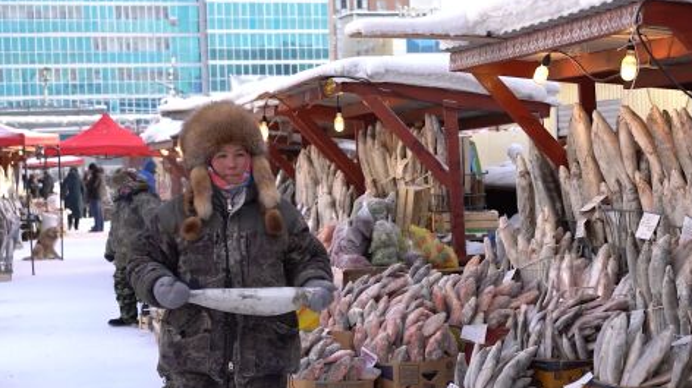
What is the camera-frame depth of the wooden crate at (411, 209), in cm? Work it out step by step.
Edges: (406, 182), (406, 230)
Actual span across the view ≈ 34.3 cm
Span in the image = 230 − 182 = 48 px
Focal length ≈ 1280 px
Depth = focal length × actual span ÷ span in the image = 1280 × 34.3 ÷ 48 = 914.7 cm
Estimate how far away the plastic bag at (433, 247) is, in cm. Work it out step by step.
Edges: (408, 229), (457, 267)
Actual span across the view ≈ 42.1 cm
Span in the image = √((457 − 408)² + (267 − 229)²) = 62 px
Depth = focal length × actual span ÷ span in the image = 1280 × 42.1 ÷ 62 = 869.2 cm
